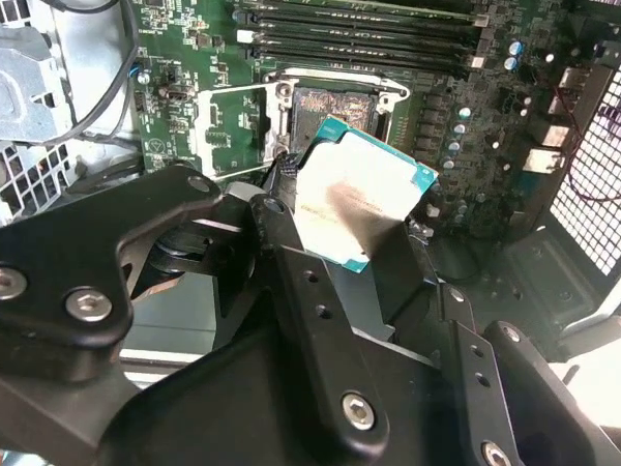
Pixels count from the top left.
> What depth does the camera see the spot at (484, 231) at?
roughly 35.1cm
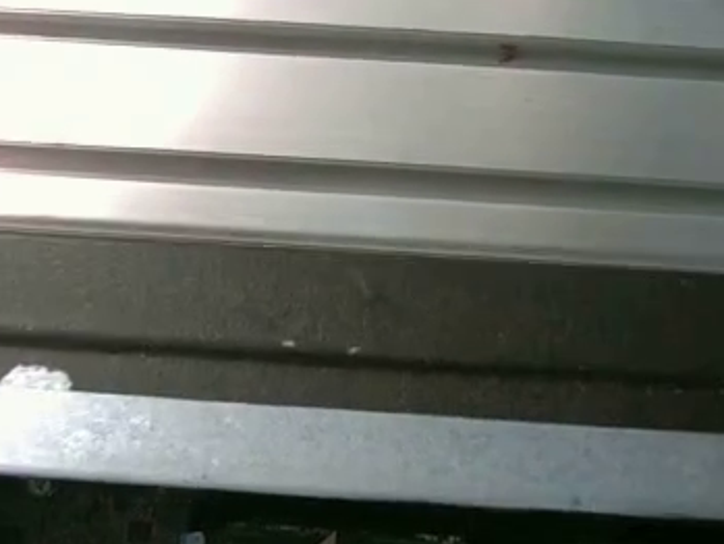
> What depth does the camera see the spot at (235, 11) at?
roughly 24.3cm
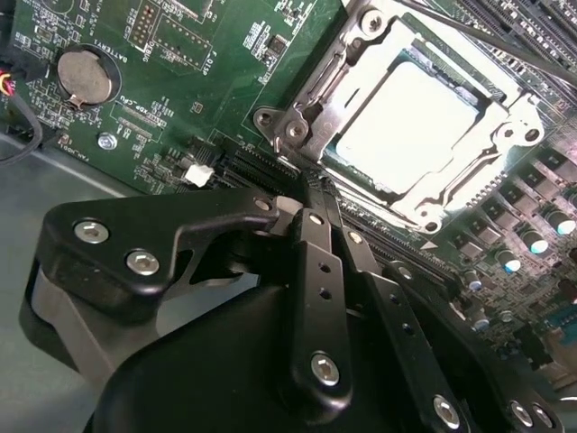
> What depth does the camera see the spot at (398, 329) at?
roughly 8.1cm
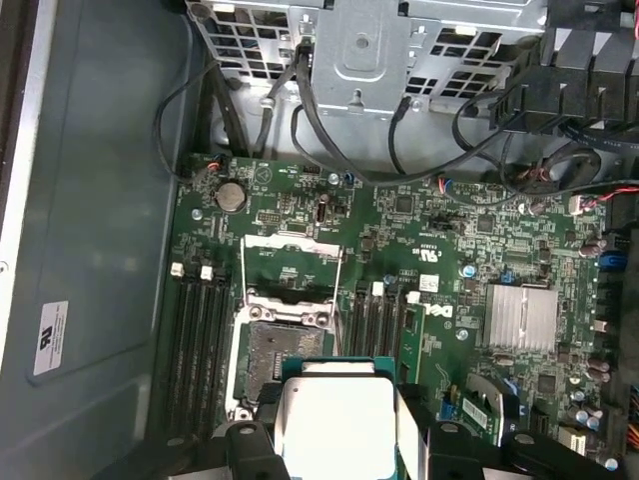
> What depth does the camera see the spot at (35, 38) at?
roughly 13.7cm
